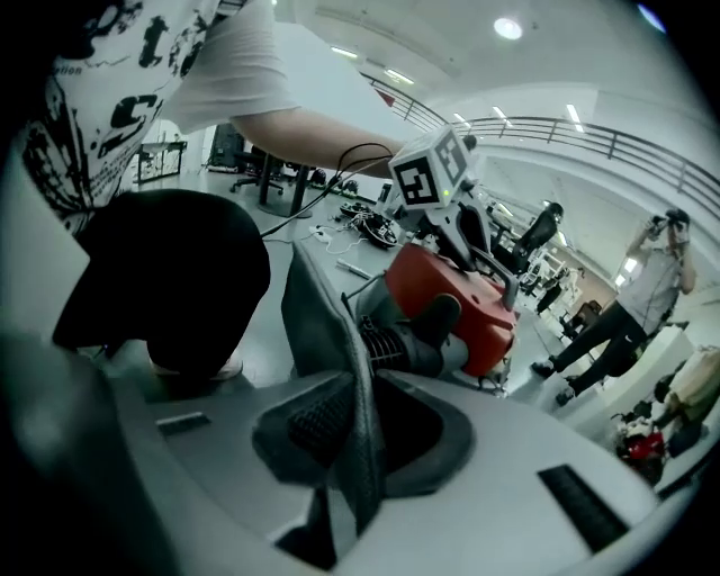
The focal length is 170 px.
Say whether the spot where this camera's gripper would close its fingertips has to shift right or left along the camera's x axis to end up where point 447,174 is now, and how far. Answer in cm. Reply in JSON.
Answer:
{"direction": "right", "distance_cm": 9.5}

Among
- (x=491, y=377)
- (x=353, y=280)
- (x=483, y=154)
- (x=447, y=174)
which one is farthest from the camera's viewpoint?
(x=483, y=154)

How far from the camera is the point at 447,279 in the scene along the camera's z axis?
0.567 ft

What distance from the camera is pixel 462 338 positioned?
0.17 metres

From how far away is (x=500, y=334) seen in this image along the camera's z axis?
15.2 cm

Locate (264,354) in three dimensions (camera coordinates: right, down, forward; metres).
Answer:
(-0.312, 0.214, 0.457)

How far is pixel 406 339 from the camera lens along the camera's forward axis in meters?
0.15

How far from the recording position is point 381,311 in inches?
9.28

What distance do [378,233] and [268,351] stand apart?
4.413 feet

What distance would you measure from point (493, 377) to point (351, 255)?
1.10m

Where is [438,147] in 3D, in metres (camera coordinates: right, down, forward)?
(0.074, -0.142, 0.138)

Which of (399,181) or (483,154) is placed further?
(483,154)

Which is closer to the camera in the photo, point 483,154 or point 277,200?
point 277,200

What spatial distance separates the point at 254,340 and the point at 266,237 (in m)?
0.76

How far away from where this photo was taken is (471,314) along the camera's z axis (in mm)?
154

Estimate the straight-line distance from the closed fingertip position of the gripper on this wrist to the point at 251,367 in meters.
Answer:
0.49

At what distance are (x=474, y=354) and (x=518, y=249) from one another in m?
1.96

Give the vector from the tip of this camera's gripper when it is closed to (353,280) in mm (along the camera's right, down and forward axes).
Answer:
(-60, -81, 842)

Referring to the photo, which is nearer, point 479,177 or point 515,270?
point 515,270

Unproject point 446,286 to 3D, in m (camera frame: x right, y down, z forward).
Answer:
(0.086, 0.001, 0.172)

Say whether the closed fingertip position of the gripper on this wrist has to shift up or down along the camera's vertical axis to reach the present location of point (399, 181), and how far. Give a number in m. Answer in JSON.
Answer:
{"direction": "up", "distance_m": 0.185}

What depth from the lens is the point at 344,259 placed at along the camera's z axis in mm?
1122

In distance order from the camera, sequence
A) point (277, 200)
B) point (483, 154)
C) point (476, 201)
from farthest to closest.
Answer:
point (483, 154) → point (277, 200) → point (476, 201)

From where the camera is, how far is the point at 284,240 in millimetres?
1039

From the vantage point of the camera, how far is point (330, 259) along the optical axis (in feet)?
3.45

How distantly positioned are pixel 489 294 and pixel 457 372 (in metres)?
0.12

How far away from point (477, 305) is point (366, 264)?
103.4 cm
